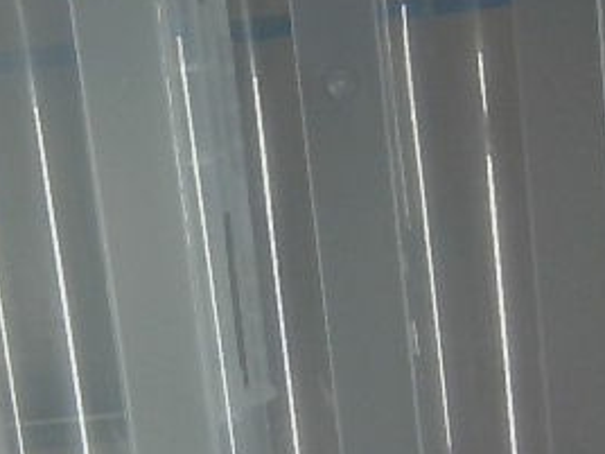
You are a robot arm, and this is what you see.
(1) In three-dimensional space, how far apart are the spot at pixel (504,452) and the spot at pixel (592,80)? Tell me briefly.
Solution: Best guess: 18.1 cm.
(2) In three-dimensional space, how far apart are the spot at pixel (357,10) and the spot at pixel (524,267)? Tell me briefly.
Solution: Best guess: 14.2 cm.
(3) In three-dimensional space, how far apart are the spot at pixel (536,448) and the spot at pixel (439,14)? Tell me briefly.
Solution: Best guess: 21.1 cm.
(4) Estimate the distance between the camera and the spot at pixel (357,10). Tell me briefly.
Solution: About 46.6 cm.
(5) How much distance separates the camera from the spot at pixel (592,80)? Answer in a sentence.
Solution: That's 47.7 cm.
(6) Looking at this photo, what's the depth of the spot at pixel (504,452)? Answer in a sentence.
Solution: It's 51.2 cm away.
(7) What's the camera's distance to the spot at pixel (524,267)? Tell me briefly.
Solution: 49.4 cm, roughly.
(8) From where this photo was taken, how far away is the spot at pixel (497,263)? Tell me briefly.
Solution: Around 49.3 cm.
